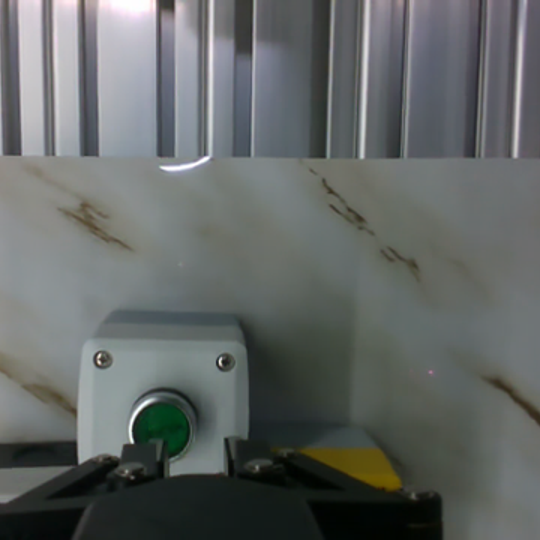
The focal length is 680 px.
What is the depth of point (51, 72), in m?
0.353
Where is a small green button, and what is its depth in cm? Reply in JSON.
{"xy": [162, 422], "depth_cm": 27.7}
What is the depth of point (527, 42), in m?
0.354
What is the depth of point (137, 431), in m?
0.275
